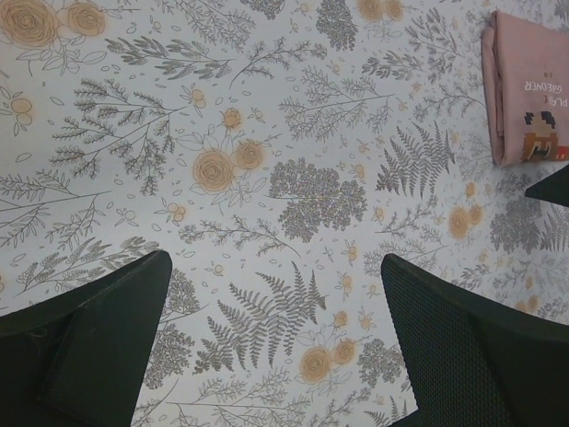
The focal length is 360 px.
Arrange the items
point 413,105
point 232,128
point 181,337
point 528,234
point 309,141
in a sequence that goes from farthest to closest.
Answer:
point 528,234
point 413,105
point 309,141
point 232,128
point 181,337

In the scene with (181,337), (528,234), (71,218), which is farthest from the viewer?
(528,234)

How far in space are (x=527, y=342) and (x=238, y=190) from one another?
306 millimetres

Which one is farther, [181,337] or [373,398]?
[373,398]

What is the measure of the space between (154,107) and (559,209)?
0.710 metres

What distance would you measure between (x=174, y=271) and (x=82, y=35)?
0.211 metres

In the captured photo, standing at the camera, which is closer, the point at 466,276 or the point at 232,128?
the point at 232,128

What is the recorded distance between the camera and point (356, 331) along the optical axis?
1.398 ft

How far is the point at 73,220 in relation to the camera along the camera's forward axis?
0.284 m

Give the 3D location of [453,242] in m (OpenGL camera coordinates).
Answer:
(0.239, -0.041, -0.514)

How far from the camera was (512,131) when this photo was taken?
54.7 centimetres

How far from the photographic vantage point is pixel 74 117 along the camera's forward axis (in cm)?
28.4

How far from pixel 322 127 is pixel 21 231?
298 mm

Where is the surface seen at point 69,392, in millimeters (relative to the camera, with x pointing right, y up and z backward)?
(-48, -40, -79)

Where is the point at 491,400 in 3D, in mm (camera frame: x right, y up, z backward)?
(42, -38, -73)

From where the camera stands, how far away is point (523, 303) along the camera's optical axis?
603mm

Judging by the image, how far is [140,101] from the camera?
30.9 cm

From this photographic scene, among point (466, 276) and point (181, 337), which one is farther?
point (466, 276)

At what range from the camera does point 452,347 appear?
8.9 centimetres

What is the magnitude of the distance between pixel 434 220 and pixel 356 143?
0.164m

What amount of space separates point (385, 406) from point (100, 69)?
481mm

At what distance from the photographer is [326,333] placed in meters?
0.404

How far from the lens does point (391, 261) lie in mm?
137
